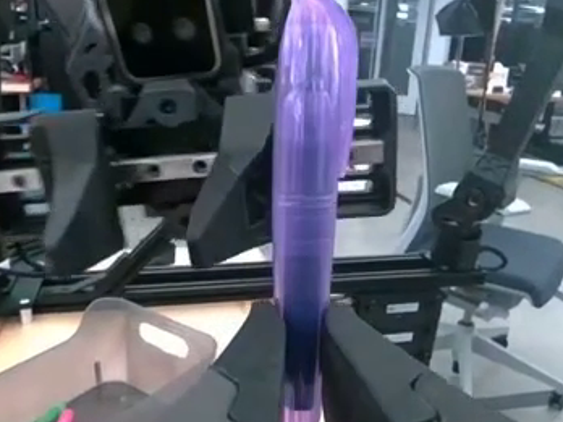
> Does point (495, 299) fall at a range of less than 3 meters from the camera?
yes
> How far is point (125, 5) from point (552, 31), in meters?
0.576 meters
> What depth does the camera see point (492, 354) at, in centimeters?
190.3 centimeters
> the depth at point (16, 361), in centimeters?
49.9 centimeters
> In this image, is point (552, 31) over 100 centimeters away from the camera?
no
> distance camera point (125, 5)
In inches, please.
8.3 inches
